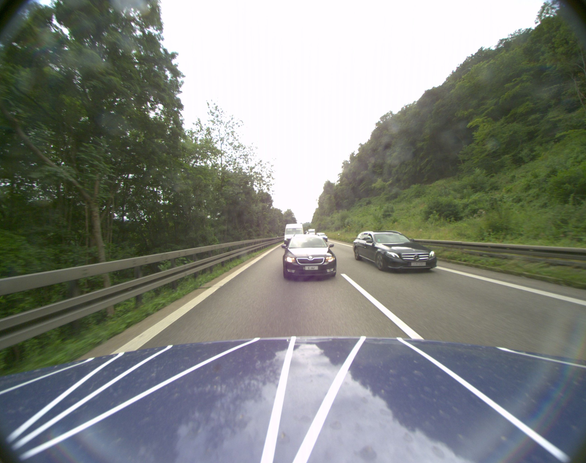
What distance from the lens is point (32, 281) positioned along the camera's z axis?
6.00 m

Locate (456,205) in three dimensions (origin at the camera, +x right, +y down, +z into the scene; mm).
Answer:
(25696, -4088, 32258)

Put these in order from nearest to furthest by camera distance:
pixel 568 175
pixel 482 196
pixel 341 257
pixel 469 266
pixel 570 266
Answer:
pixel 570 266, pixel 469 266, pixel 341 257, pixel 568 175, pixel 482 196

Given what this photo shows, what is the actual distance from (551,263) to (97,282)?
10.7 m

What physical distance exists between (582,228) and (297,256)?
12455mm

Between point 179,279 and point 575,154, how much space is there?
1684 inches

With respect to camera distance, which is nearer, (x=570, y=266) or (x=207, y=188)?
(x=570, y=266)

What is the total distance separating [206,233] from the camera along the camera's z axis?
1643 centimetres

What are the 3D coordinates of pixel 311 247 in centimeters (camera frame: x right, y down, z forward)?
(73, 65, 836)

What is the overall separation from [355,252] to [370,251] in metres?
1.89

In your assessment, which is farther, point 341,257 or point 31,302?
point 341,257

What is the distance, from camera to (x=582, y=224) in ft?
29.5

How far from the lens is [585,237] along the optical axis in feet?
27.3

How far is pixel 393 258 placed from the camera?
8582 millimetres

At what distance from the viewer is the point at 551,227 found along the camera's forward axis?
9884 mm

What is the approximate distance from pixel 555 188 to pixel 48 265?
3619 centimetres

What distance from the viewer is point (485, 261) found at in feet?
24.1

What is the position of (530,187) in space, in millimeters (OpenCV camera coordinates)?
(32522, -6078, 28172)

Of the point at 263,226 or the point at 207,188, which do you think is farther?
the point at 263,226

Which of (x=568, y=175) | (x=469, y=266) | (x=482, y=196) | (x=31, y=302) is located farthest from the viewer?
(x=482, y=196)

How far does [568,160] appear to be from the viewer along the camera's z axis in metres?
25.0

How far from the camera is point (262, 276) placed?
7946mm

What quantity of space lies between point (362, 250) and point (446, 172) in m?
93.1
